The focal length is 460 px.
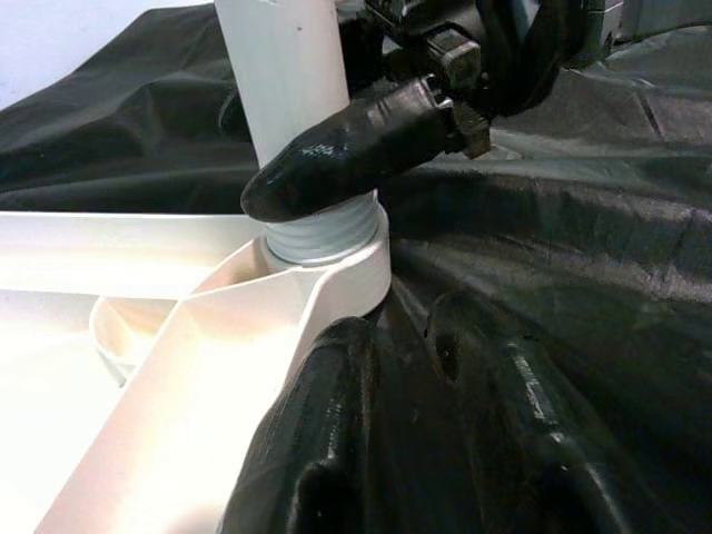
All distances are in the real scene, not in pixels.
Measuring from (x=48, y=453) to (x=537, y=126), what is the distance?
278mm

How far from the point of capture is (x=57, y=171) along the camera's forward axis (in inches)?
11.91

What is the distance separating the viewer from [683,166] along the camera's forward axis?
21.3 centimetres

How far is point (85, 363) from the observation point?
185 mm

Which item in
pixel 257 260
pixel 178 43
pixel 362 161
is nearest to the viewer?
pixel 362 161

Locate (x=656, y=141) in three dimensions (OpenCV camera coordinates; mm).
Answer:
(152, -64, 231)

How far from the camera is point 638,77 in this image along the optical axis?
275 mm

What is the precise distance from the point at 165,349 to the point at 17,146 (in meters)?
0.261

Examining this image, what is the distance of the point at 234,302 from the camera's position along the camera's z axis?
0.169 meters

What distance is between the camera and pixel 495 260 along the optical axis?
0.196 metres

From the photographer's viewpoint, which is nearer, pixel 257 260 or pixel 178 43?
pixel 257 260

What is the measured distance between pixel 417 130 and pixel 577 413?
0.309ft

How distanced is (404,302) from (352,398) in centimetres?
12.5

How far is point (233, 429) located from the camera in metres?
0.153

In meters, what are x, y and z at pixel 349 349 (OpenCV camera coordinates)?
(-0.002, 0.015, 0.080)

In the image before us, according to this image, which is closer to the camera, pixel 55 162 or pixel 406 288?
pixel 406 288

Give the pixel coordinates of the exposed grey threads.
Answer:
(322,234)

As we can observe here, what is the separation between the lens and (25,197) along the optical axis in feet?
0.922
